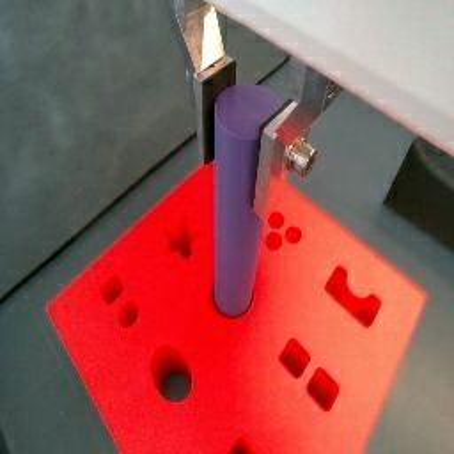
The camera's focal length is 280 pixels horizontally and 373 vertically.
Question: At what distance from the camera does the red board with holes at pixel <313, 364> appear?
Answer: 21 centimetres.

